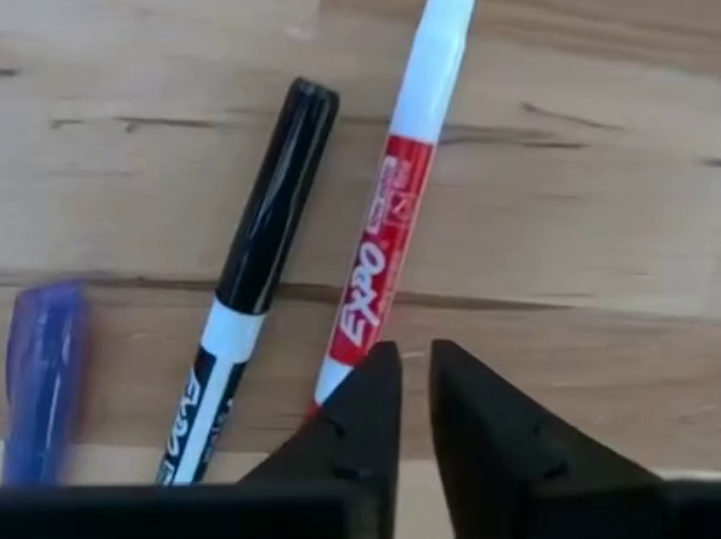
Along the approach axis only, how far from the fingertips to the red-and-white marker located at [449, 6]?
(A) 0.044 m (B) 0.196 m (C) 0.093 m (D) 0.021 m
(D) 0.021 m
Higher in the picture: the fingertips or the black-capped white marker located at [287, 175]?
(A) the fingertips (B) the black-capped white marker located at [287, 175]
(B) the black-capped white marker located at [287, 175]
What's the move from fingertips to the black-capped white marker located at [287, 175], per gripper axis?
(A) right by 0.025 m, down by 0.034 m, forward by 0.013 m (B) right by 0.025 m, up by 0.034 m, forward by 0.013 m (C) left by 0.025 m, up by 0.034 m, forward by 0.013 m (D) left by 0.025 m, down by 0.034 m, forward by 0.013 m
(C) left by 0.025 m, up by 0.034 m, forward by 0.013 m
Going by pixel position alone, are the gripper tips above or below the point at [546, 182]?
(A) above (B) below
(B) below
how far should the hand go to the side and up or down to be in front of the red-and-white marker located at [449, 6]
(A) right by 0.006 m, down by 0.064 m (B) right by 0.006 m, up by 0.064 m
(B) right by 0.006 m, up by 0.064 m
